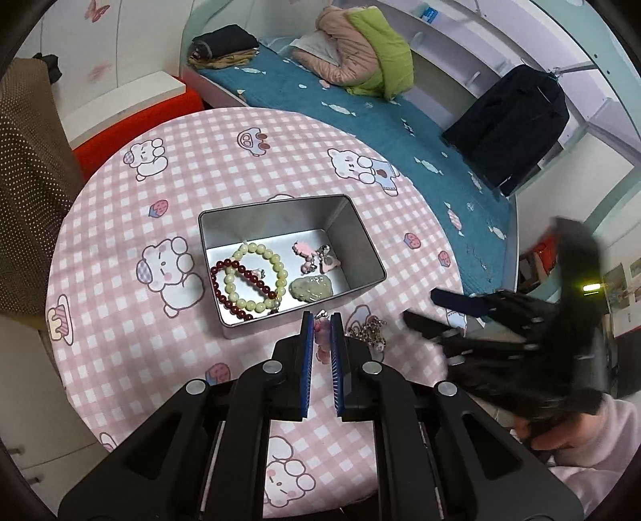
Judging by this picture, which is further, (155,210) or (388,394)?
(155,210)

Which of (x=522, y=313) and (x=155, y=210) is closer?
(x=522, y=313)

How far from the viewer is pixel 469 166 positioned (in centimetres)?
126.5

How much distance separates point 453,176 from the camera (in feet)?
3.555

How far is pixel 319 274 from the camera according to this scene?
0.864ft

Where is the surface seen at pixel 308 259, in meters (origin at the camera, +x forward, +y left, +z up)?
(0.263, 0.014, -0.002)

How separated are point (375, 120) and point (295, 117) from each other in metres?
0.870

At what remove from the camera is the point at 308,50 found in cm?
102.2

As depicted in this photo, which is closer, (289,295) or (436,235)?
(289,295)

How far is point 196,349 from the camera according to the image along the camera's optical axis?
18.6cm

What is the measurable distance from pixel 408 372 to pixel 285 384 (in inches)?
8.91

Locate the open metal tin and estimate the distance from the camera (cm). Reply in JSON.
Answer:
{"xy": [352, 240], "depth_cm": 24.5}

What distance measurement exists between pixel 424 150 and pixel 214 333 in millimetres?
1253

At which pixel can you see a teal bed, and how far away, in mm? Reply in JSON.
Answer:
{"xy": [380, 120], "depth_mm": 1077}

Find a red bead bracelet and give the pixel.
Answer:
[224, 280]

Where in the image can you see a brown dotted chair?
(28, 160)

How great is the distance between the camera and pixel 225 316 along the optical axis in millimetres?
208

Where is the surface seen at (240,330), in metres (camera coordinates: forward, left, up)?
(0.171, 0.060, -0.053)

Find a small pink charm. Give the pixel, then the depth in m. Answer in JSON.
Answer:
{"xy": [322, 340], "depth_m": 0.136}

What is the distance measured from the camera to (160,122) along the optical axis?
791 mm

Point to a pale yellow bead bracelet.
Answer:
(281,274)

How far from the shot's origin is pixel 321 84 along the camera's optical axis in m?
1.066

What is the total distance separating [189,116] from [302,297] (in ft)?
1.073
